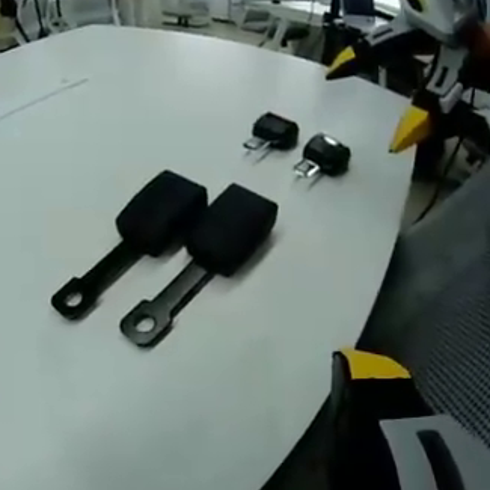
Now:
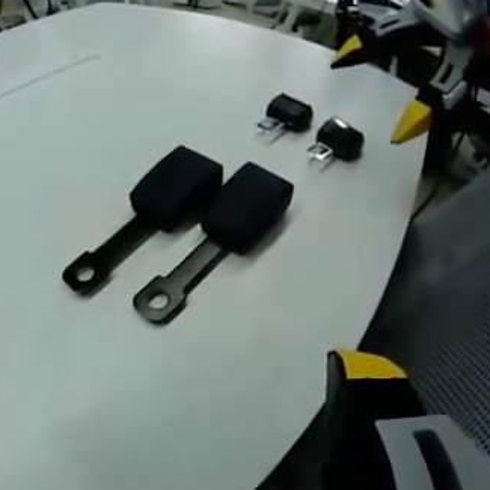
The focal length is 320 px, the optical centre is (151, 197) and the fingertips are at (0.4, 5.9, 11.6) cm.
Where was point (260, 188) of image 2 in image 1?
[244, 210]
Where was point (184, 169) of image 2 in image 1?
[169, 193]
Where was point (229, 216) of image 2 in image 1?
[214, 238]
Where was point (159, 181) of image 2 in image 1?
[143, 206]
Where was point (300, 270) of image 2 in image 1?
[287, 289]
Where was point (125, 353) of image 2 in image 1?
[115, 375]
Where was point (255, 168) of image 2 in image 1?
[239, 189]
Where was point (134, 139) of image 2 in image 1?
[122, 164]
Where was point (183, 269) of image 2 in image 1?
[169, 292]
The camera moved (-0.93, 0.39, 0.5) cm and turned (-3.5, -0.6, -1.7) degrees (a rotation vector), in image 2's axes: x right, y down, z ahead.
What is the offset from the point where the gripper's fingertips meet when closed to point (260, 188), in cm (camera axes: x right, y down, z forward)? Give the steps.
Match in image 1: (244, 210)
Lens distortion: too large to triangulate
Estimated depth ≈ 24.9 cm
Right of the camera ≈ 8.9 cm
Down from the camera ≈ -0.7 cm
Offset = (right, down, depth) - fingertips = (8.9, -0.7, 24.9) - (0.4, 5.9, 11.6) = (8.5, -6.6, 13.3) cm
Is that point where the fingertips would close? no
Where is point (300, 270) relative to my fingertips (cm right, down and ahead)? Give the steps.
Match in image 1: (287, 289)
Lens distortion: too large to triangulate
Estimated depth ≈ 22.3 cm
Right of the camera ≈ 11.5 cm
Down from the camera ≈ 5.7 cm
Offset = (right, down, depth) - fingertips = (11.5, 5.7, 22.3) - (0.4, 5.9, 11.6) = (11.1, -0.2, 10.7) cm
Is that point where the fingertips would close? no
